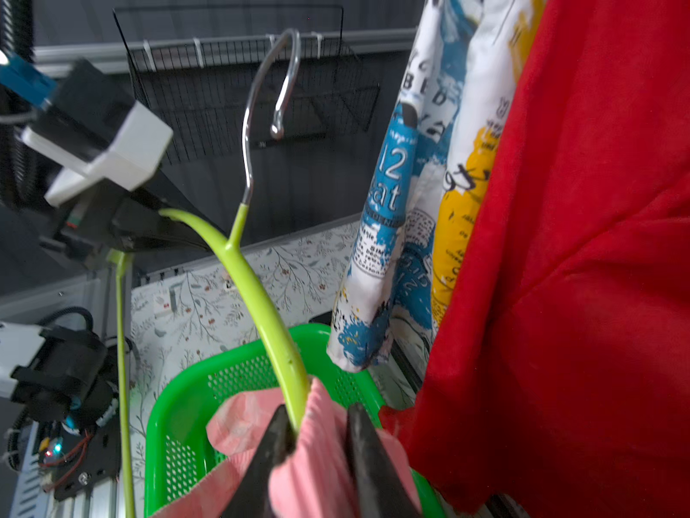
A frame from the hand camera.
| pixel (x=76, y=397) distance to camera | 0.326m |
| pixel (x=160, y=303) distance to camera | 0.526m |
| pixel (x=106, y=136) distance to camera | 0.117m |
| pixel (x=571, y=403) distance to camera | 0.187m |
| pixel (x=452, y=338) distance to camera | 0.193m |
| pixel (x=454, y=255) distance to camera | 0.211m |
